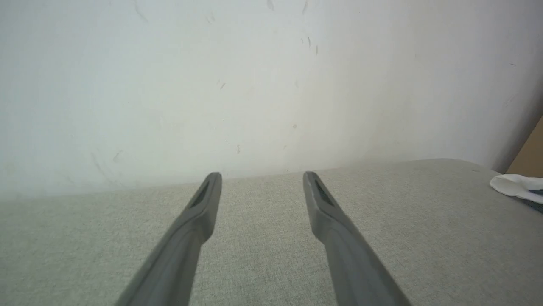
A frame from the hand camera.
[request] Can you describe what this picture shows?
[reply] Two dark gripper fingers reach out over a grey, fabric-like surface in front of a scuffed white wall, with part of a white item at the right edge.
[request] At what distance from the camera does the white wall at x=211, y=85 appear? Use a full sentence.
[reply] As far as I can tell, the white wall at x=211, y=85 is 36.1 cm from the camera.
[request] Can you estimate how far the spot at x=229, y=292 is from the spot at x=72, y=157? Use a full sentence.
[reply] The real-world distance between the spot at x=72, y=157 and the spot at x=229, y=292 is approximately 38.2 cm.
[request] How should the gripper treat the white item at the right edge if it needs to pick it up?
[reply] Approach it slowly and grip it gently, since only part of it is in view and it may be soft.
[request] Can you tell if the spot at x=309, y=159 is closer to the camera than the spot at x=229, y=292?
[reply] Nope.
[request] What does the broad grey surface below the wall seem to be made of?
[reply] Woven fabric
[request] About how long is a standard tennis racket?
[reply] A standard adult tennis racket is about 27 inches, or roughly 69 centimetres, long.
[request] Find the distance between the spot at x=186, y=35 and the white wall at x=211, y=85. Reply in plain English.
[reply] Straight-line distance, the spot at x=186, y=35 to the white wall at x=211, y=85: 8.4 cm.
